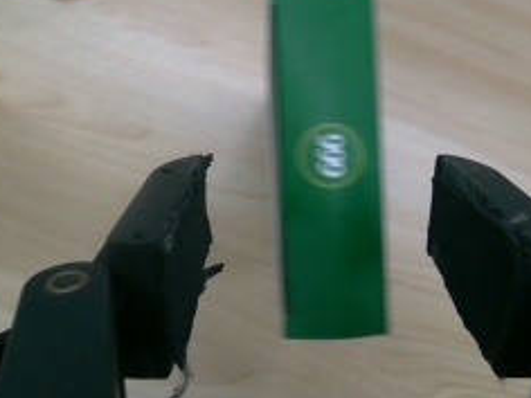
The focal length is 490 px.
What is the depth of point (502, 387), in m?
0.268
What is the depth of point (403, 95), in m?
0.273
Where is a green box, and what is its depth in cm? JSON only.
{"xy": [322, 12], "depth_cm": 12.5}
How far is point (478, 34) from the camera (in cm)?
27.7
